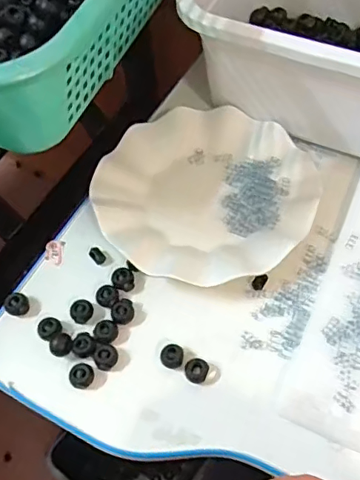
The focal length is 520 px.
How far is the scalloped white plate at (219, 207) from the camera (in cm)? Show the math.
Edge pixels: (89, 193), (322, 193)
True span: about 20.1 cm
Span in pixels = 322 - 89 = 233 px
Depth = focal length * true span / span in pixels = 520 * 20.1 / 233 = 44.9 cm
